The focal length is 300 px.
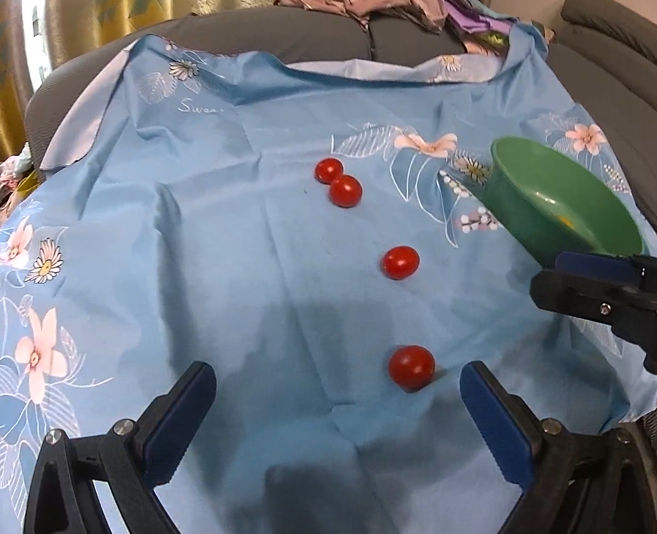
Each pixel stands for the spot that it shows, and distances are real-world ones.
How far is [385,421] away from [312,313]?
95mm

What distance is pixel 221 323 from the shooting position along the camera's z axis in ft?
0.649

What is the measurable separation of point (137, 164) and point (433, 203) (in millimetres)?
375

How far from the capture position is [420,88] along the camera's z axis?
1.797 ft

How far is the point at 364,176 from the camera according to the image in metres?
0.317

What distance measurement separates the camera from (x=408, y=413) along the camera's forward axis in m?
0.133

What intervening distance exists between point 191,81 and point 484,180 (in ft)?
1.673

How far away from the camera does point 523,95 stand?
550 millimetres

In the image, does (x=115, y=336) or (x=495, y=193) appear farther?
(x=495, y=193)

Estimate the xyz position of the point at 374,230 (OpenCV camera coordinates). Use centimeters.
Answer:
(4.1, -3.3, 26.4)

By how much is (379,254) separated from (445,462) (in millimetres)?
169

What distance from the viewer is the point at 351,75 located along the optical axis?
0.511 meters

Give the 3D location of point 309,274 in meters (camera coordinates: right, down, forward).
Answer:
(-0.015, 0.006, 0.230)

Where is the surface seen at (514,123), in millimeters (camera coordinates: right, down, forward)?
(447, -358, 552)

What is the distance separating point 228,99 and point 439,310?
50.4 cm

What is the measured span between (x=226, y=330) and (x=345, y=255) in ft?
0.370

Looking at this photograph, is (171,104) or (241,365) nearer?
(241,365)

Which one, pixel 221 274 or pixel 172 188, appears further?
pixel 172 188

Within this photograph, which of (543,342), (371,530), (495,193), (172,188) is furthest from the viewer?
(172,188)

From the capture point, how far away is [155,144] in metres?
0.354

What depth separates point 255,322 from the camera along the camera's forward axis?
0.201 meters

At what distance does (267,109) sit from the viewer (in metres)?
0.441

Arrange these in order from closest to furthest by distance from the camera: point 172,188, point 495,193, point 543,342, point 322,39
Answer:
point 543,342 < point 495,193 < point 172,188 < point 322,39
